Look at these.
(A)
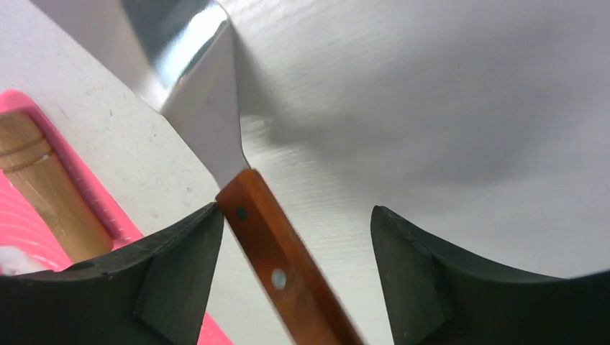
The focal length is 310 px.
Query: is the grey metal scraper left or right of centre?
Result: Left
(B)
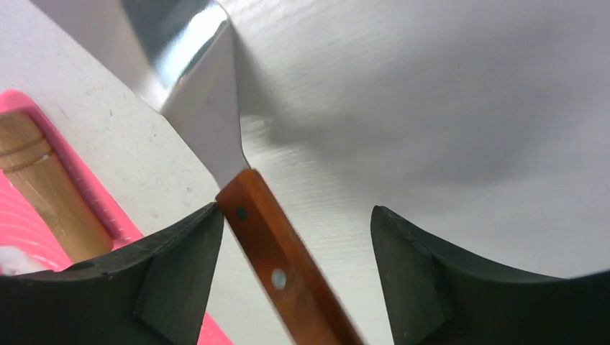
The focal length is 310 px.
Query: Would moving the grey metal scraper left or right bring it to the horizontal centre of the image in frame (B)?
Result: Right
